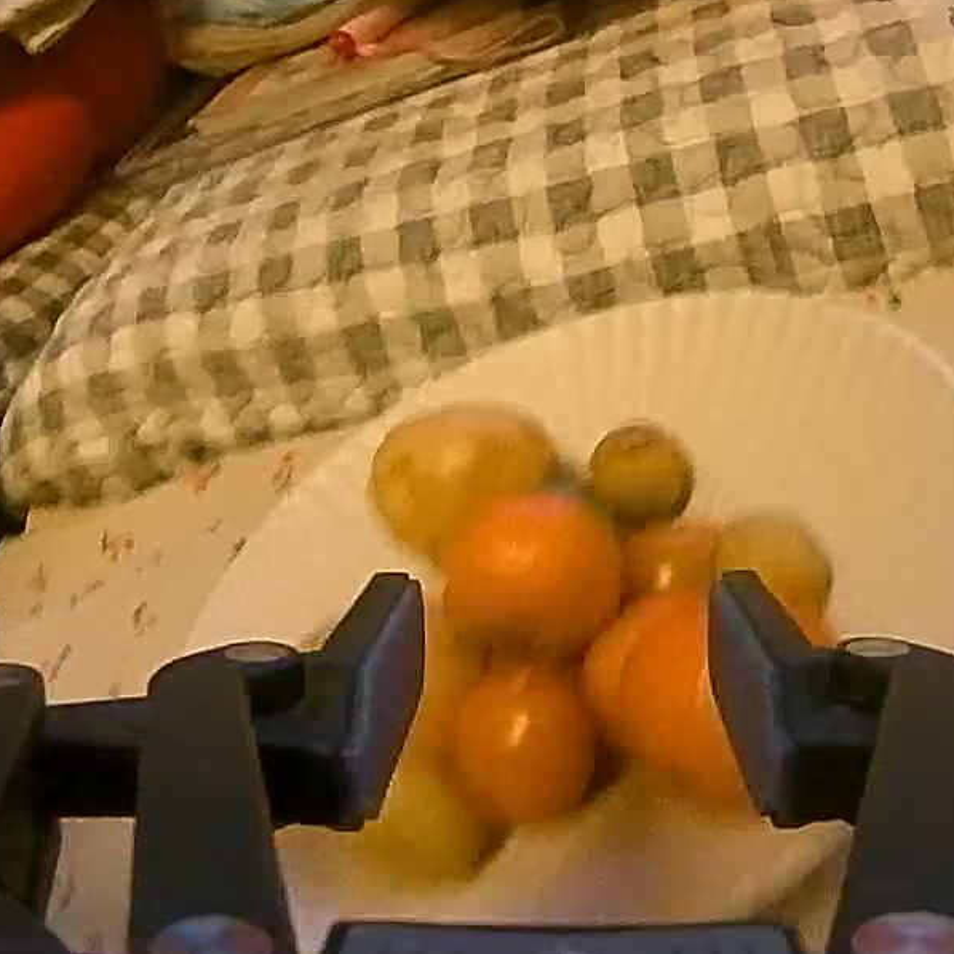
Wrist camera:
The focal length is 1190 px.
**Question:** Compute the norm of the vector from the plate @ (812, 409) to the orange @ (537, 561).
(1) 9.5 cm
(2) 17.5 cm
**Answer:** 1

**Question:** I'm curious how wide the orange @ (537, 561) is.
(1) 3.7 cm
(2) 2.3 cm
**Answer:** 1

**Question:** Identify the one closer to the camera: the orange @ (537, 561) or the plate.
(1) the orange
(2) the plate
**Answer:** 1

